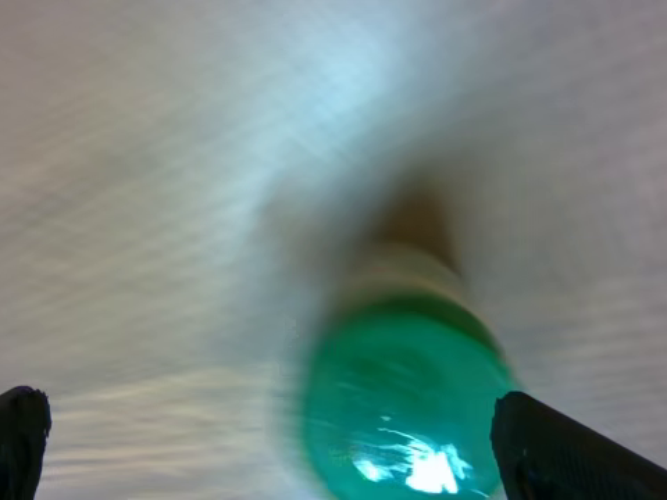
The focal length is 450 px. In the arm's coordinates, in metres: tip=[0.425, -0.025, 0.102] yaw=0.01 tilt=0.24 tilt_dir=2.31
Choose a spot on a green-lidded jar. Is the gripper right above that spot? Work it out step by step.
Green-lidded jar: at (409, 377)
Spot straight below the gripper: (320, 269)
Gap right in the picture ≈ 0.029 m
Gap up in the picture ≈ -0.001 m
Picture right, in the arm's axes = (cos(yaw), sin(yaw)) = (cos(0.01), sin(0.01)) = (1.000, 0.010)
Picture up, in the arm's axes = (-sin(yaw), cos(yaw)) = (-0.010, 1.000)
Move = gap right × picture right + gap up × picture up = 0.029 × (1.000, 0.010) + (-0.001) × (-0.010, 1.000) = (0.029, -0.001) m
Target = tip + move = (0.425, -0.025) + (0.029, -0.001) = (0.454, -0.026) m
Distance to move = √(0.029² + (-0.001)²) = 0.029 m
Lined up (within 0.02 m)? 0.029 ≥ 0.02, so no
